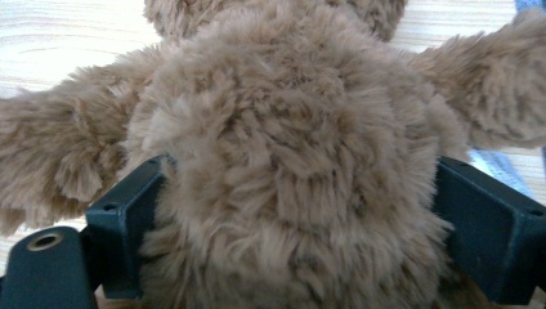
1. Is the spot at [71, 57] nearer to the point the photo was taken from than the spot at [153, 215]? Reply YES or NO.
NO.
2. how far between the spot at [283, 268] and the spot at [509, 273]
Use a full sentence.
As the crow flies, the spot at [283, 268] to the spot at [509, 273] is 51 mm.
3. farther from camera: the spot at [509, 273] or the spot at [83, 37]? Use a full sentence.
Between the spot at [509, 273] and the spot at [83, 37], the object deeper in the scene is the spot at [83, 37].
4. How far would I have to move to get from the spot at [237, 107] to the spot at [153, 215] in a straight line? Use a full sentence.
The spot at [153, 215] lies at a distance from the spot at [237, 107] of about 35 mm.
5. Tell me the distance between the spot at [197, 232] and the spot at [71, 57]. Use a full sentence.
The direct distance between the spot at [197, 232] and the spot at [71, 57] works out to 253 mm.
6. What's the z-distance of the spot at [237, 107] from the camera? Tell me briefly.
The depth of the spot at [237, 107] is 71 mm.
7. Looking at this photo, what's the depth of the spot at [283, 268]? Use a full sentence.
The spot at [283, 268] appears at a camera distance of 61 mm.
